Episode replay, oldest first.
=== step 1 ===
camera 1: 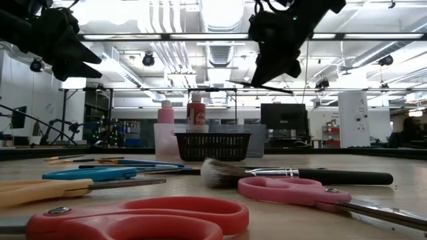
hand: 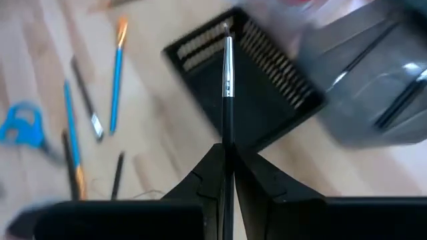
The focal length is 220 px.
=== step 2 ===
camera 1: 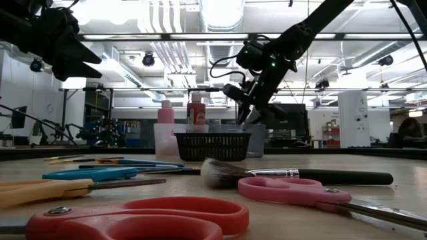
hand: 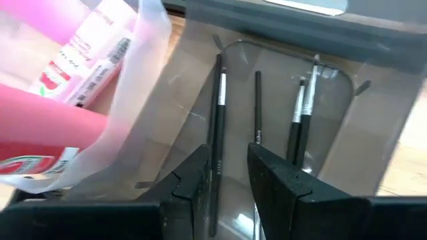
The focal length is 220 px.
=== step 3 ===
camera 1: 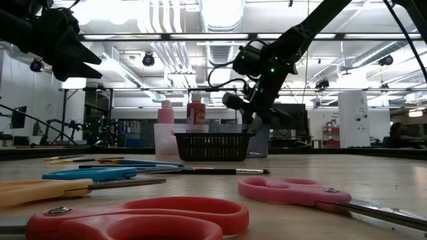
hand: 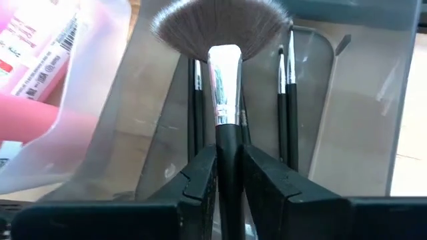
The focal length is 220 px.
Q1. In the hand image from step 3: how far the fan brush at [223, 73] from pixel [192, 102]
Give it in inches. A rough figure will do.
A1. 3

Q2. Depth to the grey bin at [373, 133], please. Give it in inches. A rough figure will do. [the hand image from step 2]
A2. 6

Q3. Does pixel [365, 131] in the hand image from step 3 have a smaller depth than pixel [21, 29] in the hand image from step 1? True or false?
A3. True.

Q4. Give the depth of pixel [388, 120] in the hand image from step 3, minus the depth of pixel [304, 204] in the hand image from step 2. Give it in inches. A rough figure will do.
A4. 4

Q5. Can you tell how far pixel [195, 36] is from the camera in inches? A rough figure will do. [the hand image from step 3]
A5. 5

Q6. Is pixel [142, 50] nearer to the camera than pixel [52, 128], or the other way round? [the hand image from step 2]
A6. pixel [52, 128]

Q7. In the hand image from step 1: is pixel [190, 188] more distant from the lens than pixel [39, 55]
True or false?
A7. False.

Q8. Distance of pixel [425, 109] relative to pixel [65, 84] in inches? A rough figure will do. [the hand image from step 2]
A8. 11

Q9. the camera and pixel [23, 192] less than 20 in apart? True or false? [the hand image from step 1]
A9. True.

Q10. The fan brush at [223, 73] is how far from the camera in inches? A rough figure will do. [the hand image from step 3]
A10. 4

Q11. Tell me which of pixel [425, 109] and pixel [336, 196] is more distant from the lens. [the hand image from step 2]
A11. pixel [425, 109]

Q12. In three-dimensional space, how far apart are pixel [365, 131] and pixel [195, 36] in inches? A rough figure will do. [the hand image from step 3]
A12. 5

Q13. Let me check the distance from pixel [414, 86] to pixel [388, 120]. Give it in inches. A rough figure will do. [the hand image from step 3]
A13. 1

